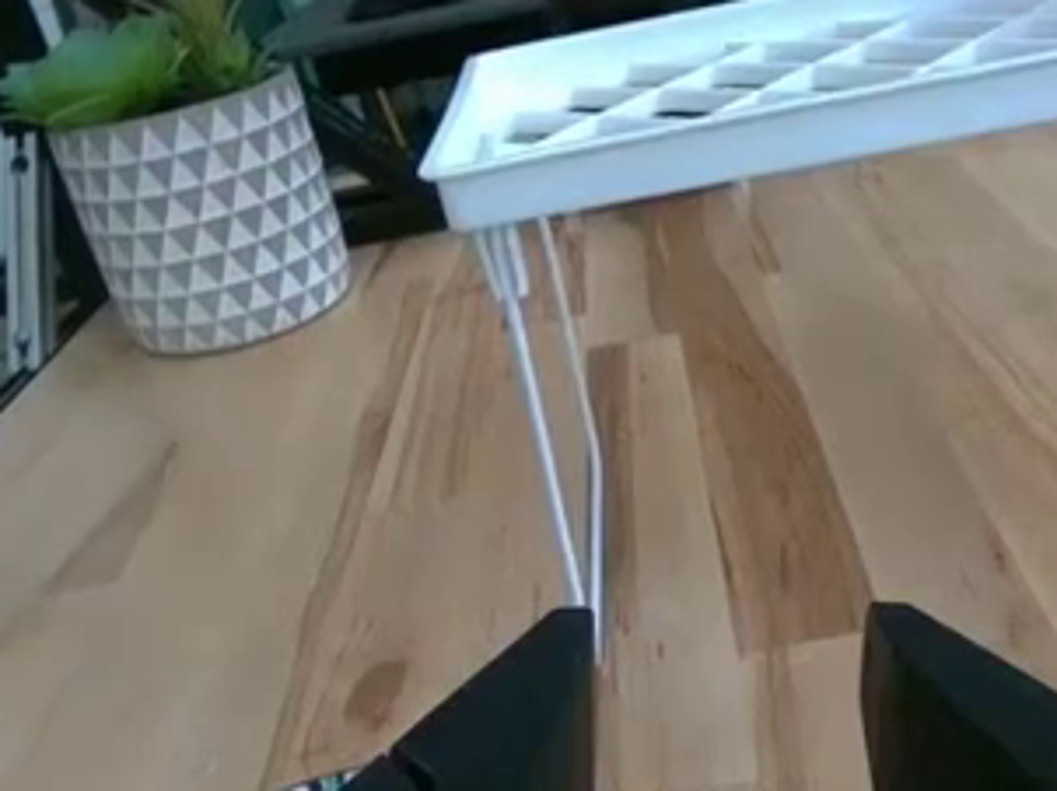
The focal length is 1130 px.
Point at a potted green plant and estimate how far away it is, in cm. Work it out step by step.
Pixel: (166, 106)
Edge pixels: (118, 26), (265, 336)
Span in pixels = √((265 − 118)² + (336 − 26)²) = 343 px
Real span ≈ 17.5 cm
Distance = focal length × real span / span in pixels = 1130 × 17.5 / 343 = 57.7 cm
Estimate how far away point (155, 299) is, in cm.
59.9
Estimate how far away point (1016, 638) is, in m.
0.32
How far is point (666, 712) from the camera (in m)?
0.32
